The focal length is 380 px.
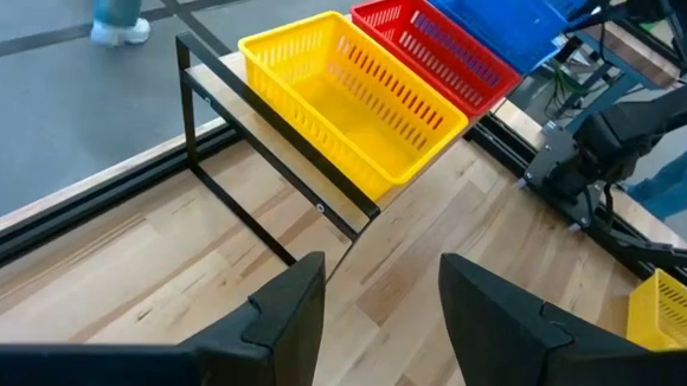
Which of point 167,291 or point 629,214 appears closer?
point 167,291

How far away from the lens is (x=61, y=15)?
1628 millimetres

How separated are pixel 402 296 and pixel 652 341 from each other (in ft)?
1.081

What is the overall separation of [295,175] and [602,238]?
54.3 cm

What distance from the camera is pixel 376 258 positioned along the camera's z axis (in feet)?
1.480

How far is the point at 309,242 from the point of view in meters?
0.435

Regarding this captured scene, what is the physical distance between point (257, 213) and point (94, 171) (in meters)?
1.106

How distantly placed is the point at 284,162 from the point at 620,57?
4.704 feet

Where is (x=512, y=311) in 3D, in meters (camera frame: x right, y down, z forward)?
(0.031, 0.022, 0.069)

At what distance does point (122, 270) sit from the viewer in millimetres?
355

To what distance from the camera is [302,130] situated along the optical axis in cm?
28.1

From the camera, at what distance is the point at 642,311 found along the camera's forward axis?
0.497m

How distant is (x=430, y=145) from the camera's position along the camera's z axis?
1.099 feet

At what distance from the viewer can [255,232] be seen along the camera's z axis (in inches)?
16.55

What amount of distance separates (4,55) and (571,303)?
1.907 metres

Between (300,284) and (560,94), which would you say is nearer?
(300,284)

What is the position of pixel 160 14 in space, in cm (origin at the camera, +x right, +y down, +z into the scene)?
(-85.6, -83.4, 183.3)

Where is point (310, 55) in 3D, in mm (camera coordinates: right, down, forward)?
(-29, -123, 347)

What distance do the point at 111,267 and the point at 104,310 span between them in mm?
41

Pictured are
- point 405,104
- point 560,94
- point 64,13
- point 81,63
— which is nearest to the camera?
point 405,104

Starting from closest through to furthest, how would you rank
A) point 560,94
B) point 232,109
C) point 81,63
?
1. point 232,109
2. point 81,63
3. point 560,94

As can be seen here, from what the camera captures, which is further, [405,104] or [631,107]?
[631,107]

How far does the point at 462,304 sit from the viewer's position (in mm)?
87
